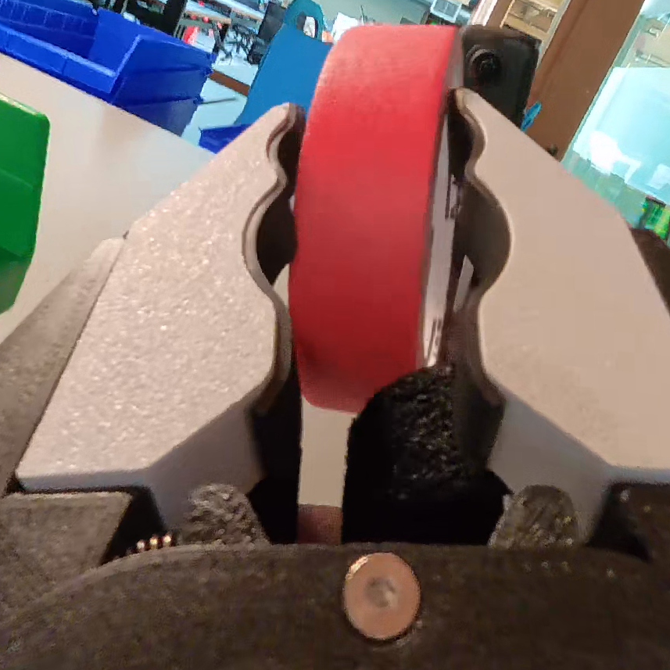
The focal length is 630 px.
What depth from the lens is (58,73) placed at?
0.708m

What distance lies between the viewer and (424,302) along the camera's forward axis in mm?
125

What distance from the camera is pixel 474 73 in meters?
0.299

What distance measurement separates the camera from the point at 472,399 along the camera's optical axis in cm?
7.6

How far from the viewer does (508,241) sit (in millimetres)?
89

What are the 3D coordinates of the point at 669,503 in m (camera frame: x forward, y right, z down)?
(0.064, 0.032, 0.015)

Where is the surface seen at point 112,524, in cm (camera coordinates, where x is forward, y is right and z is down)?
(6.7, -2.0, 1.6)

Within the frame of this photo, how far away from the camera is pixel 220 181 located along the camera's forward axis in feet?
0.337

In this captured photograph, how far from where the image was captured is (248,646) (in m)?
0.056

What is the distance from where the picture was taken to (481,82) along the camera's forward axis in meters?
0.301

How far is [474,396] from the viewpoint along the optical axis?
75 mm

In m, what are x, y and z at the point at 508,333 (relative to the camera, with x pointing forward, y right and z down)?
(0.078, 0.022, -0.001)
